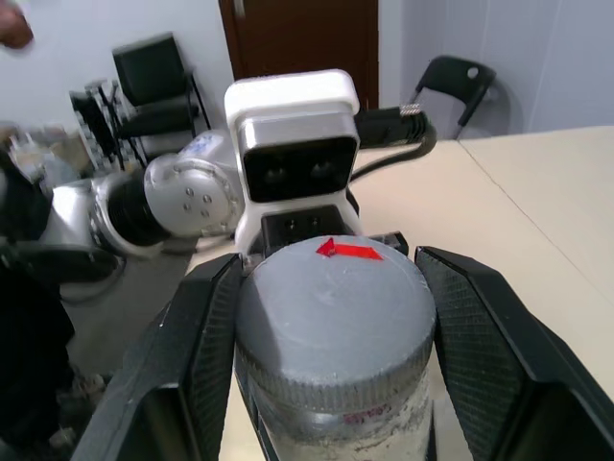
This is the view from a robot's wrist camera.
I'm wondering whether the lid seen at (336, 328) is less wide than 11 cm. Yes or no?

yes

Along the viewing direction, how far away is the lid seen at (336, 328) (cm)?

7.8 cm

